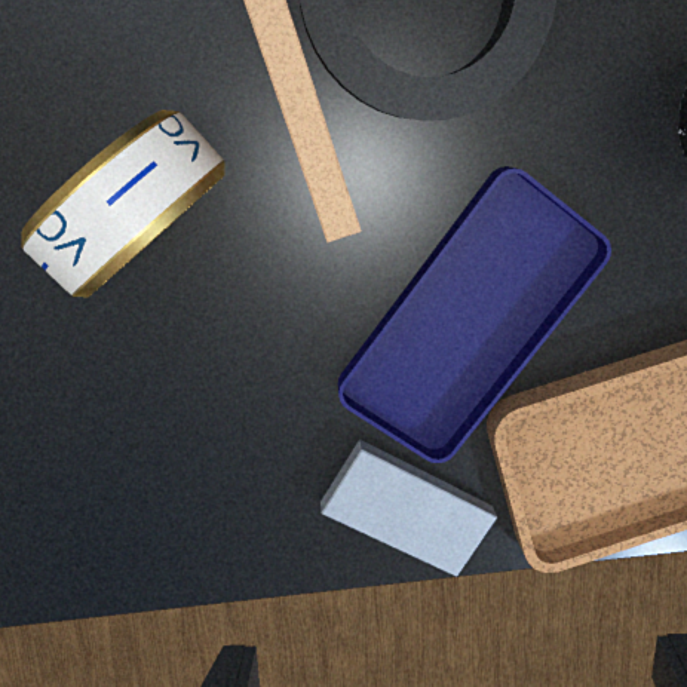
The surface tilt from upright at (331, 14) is 90 deg.
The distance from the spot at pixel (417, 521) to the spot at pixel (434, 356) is 3.6 inches.
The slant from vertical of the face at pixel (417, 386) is 90 deg.
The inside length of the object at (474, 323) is 5.7 inches.
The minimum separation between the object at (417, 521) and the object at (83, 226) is 5.8 inches.
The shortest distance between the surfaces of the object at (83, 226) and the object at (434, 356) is 4.1 inches.
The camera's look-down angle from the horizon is 72 deg.
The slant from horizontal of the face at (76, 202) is 4 deg.
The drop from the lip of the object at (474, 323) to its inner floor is 0.5 inches.
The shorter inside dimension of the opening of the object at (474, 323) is 2.7 inches.
